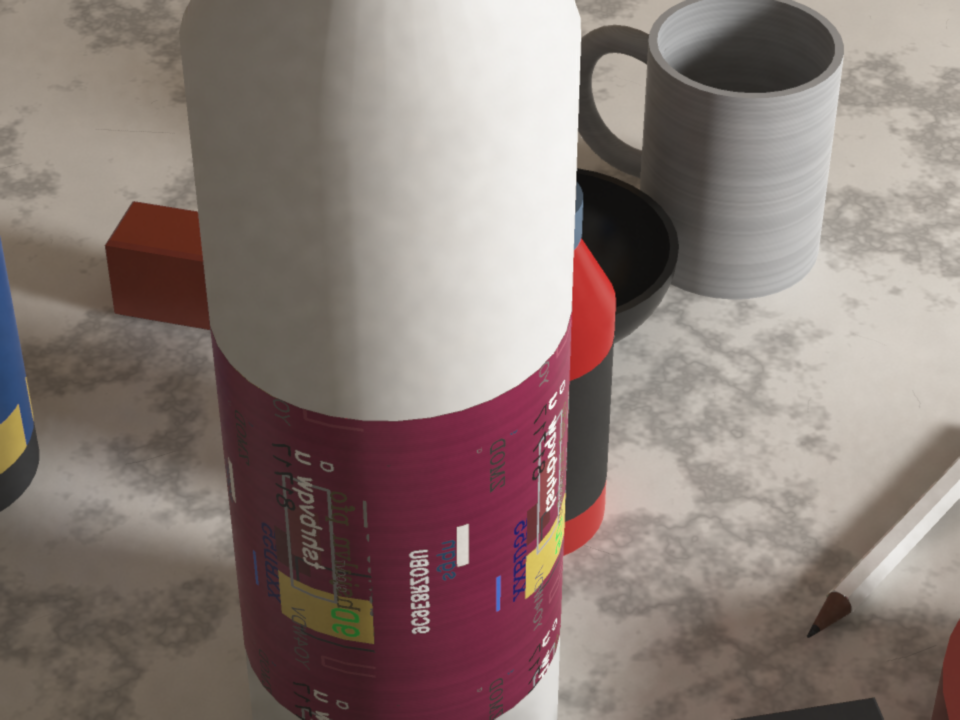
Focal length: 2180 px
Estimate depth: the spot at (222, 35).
approx. 45.5 centimeters
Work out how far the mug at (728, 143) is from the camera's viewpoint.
approx. 72.9 centimeters
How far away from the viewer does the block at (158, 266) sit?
approx. 74.4 centimeters
